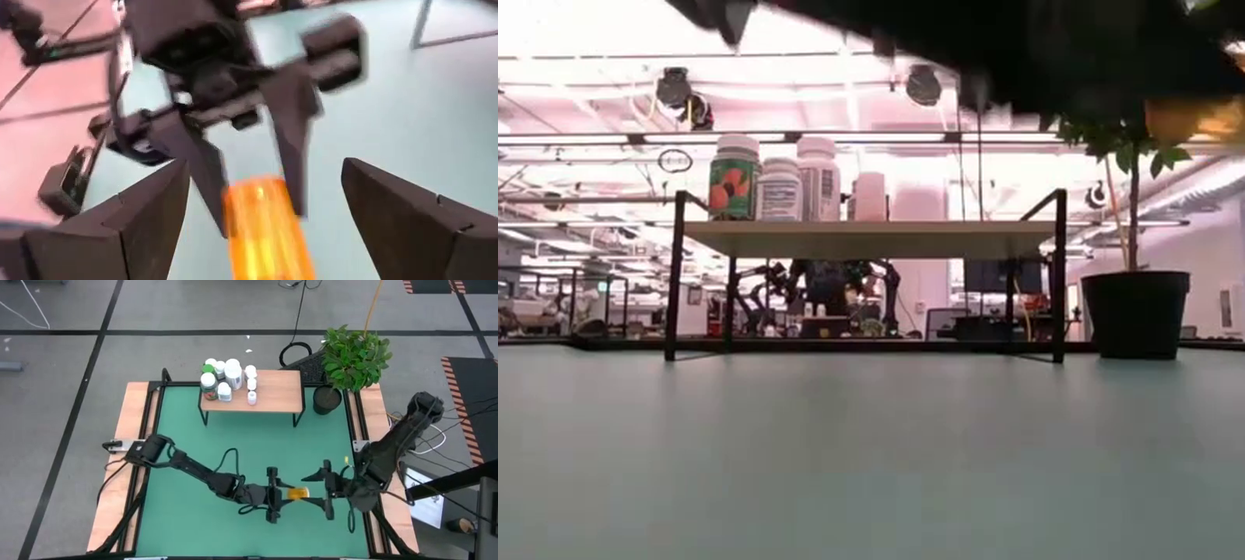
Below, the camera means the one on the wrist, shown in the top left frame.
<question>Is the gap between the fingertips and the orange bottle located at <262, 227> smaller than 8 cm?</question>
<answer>yes</answer>
